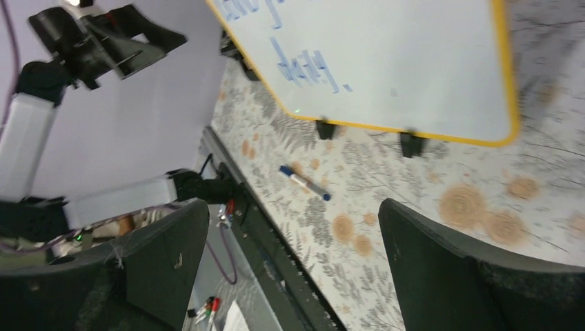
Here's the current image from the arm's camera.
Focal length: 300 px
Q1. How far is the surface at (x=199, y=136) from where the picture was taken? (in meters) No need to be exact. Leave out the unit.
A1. 0.97

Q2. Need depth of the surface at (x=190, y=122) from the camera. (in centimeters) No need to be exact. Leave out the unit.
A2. 93

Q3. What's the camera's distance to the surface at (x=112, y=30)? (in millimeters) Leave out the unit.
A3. 502

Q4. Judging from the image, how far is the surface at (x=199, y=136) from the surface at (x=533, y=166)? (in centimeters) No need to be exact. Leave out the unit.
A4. 89

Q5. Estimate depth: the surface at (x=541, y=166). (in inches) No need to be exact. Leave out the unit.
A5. 10

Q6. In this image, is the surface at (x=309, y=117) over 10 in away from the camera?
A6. yes

